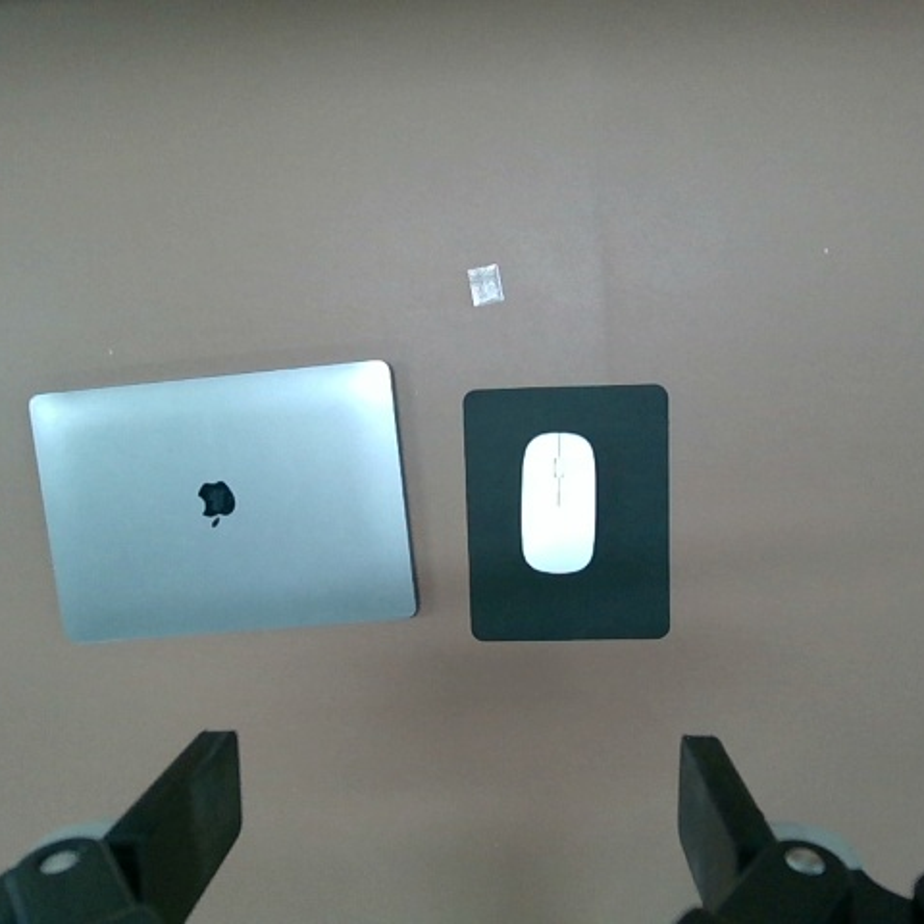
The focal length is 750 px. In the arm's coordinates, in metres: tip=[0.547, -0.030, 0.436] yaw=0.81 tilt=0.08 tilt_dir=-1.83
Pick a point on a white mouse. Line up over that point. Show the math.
White mouse: at (561, 462)
Going straight down, the gripper lands at: (533, 478)
Error right in the picture ≈ 0.023 m
Error up in the picture ≈ 0.012 m
Picture right, in the arm's axes = (cos(yaw), sin(yaw)) = (cos(0.81), sin(0.81)) = (0.689, 0.724)
Picture up, in the arm's axes = (-sin(yaw), cos(yaw)) = (-0.724, 0.689)
Move = error right × picture right + error up × picture up = 0.023 × (0.689, 0.724) + 0.012 × (-0.724, 0.689) = (0.007, 0.025) m
Goal = tip + move = (0.547, -0.030) + (0.007, 0.025) = (0.554, -0.005) m
Length of the move = √(0.007² + 0.025²) = 0.026 m
Lined up before moving (within 0.02 m)? 0.026 ≥ 0.02, so no
